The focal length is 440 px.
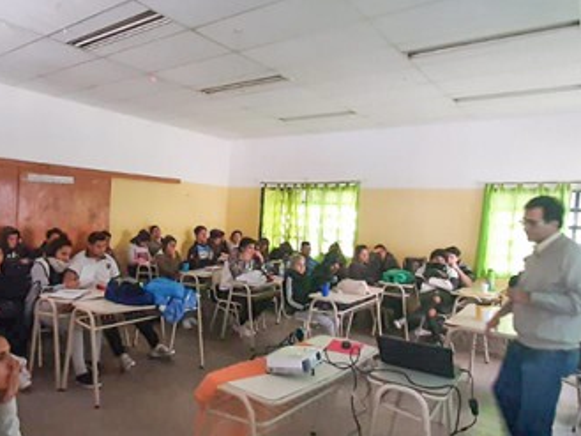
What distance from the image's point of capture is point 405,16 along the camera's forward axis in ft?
11.2

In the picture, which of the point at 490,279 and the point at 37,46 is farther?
the point at 490,279

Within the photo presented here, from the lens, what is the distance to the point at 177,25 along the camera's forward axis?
3.44 m

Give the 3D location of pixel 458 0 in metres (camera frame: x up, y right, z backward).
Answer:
(1.41, 1.04, -3.19)

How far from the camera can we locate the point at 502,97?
18.3 ft

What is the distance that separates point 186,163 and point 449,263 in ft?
15.3

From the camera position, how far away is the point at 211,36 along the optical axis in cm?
365

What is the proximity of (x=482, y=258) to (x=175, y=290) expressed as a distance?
4.45 meters

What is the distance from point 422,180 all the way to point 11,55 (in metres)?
5.75

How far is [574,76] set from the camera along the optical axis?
4.81m

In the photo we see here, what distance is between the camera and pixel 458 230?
6.83 meters

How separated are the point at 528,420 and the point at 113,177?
5874mm

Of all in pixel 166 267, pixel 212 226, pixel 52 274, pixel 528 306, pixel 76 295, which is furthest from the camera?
pixel 212 226

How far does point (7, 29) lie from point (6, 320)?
8.46 ft

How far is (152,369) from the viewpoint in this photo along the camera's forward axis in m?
3.96

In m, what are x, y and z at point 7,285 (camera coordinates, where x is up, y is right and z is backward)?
(-0.65, -2.74, -3.75)

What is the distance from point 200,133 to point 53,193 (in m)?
3.19

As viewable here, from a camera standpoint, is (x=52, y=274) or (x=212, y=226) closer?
(x=52, y=274)

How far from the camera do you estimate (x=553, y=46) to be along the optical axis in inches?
159

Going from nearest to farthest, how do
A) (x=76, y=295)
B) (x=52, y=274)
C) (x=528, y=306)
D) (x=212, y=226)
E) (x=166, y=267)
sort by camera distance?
1. (x=528, y=306)
2. (x=76, y=295)
3. (x=52, y=274)
4. (x=166, y=267)
5. (x=212, y=226)

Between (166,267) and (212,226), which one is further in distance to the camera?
(212,226)

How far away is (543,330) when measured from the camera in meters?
2.64

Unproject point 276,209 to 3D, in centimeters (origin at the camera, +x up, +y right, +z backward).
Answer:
(14, -38, -830)
